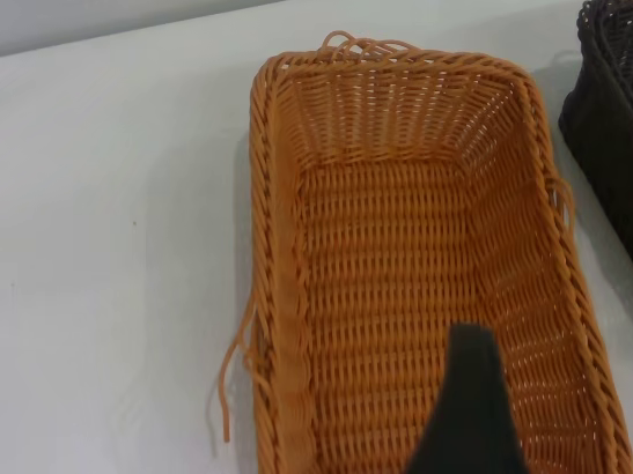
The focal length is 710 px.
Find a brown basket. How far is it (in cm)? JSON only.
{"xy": [413, 202], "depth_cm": 50.6}
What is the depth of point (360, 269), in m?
0.48
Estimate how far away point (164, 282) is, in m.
0.46
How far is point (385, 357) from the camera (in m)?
0.45
